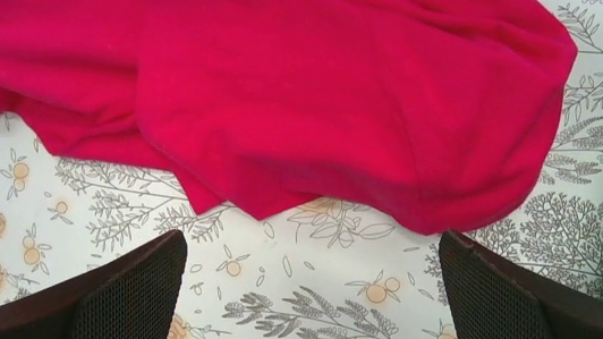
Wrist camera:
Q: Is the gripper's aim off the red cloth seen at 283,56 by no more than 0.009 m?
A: no
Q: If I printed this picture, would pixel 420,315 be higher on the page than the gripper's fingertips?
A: no
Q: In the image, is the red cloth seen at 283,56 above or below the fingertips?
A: above
